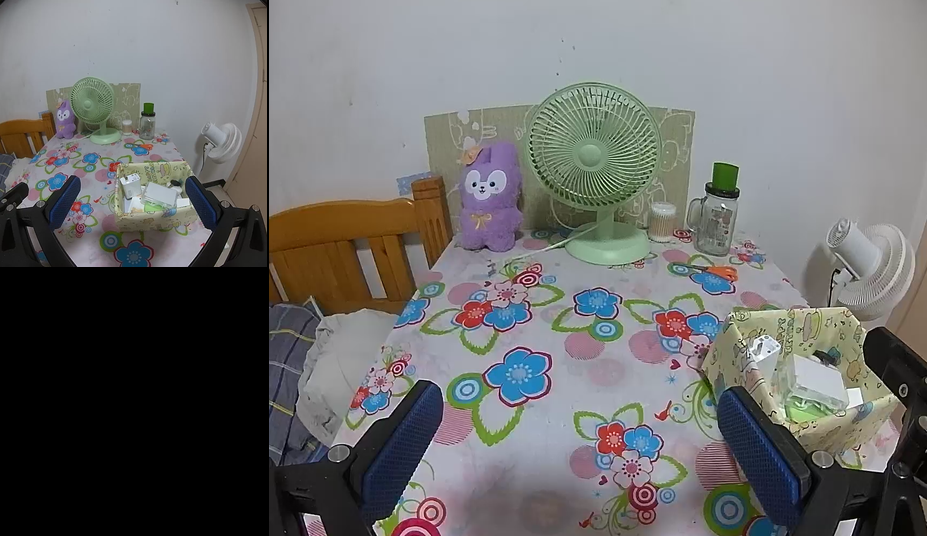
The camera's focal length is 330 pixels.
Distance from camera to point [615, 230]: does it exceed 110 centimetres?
No
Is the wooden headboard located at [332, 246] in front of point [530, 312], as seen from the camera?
No
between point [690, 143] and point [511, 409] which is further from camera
Point [690, 143]
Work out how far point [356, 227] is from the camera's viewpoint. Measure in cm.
About 65.9 centimetres
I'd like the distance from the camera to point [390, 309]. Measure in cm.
About 77.7 centimetres
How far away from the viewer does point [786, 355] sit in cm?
About 35.5 centimetres
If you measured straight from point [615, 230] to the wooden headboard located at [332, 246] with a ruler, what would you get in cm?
About 73.9 centimetres
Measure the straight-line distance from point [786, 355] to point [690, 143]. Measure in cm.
About 50.8 centimetres
